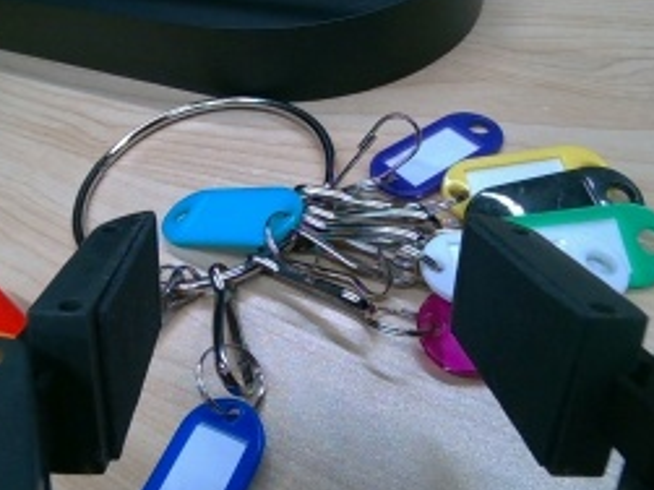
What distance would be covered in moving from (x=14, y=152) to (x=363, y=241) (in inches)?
5.57

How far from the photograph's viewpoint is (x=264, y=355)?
140mm

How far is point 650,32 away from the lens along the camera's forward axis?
0.716 feet

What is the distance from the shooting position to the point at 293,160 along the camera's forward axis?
0.612ft

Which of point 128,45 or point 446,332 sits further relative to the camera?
point 128,45

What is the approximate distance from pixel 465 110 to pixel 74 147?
140 mm

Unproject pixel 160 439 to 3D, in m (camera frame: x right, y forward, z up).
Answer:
(-0.039, 0.127, -0.045)

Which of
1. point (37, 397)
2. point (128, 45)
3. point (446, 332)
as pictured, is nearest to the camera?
point (37, 397)

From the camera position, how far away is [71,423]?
2.72 inches

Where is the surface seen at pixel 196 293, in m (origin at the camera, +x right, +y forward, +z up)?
(-0.035, 0.149, -0.013)

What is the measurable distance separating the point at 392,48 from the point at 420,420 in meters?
0.129

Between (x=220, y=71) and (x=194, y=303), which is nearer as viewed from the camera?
(x=194, y=303)

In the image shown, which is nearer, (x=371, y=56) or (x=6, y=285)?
(x=6, y=285)

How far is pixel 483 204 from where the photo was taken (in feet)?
0.508

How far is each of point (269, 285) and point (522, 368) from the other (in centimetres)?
8.1

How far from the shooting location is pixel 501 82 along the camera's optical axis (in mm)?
205

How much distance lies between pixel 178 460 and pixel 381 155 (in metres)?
0.105

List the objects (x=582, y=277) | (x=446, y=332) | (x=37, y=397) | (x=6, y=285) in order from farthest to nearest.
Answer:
(x=6, y=285) → (x=446, y=332) → (x=582, y=277) → (x=37, y=397)

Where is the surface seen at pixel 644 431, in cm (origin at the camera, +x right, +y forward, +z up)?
(3.7, 7.1, -2.2)

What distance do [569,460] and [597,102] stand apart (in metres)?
0.148

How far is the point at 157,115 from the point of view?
20.8 cm

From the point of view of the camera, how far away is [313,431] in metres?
0.127

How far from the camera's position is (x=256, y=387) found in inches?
5.16
